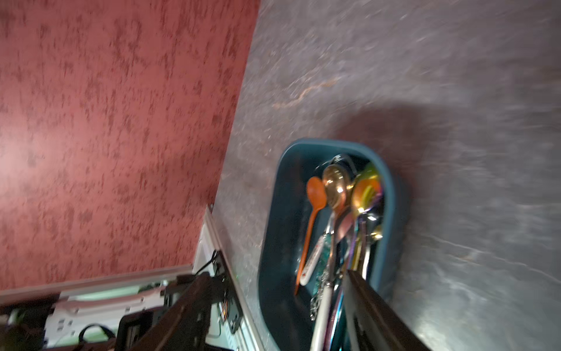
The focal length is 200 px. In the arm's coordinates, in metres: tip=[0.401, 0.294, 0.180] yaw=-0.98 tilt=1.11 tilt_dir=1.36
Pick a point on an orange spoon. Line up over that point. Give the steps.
Orange spoon: pixel (314, 187)
Going straight down, the gripper lands at: (383, 263)
Gap right in the image ~ -0.112 m
Gap up in the image ~ 0.074 m
Image right, in the arm's axes = (cos(yaw), sin(yaw)) = (cos(-0.98), sin(-0.98)) = (0.557, -0.830)
Image up, in the arm's axes = (-sin(yaw), cos(yaw)) = (0.830, 0.557)
Move = gap right * image right + gap up * image up = -0.112 * (0.557, -0.830) + 0.074 * (0.830, 0.557) = (-0.001, 0.134) m
Target = tip + move = (0.401, 0.294) + (-0.001, 0.134) = (0.400, 0.428) m
Distance to move = sqrt((-0.001)**2 + 0.134**2) = 0.134 m
Lined up before moving (within 0.02 m)? 0.134 >= 0.02, so no
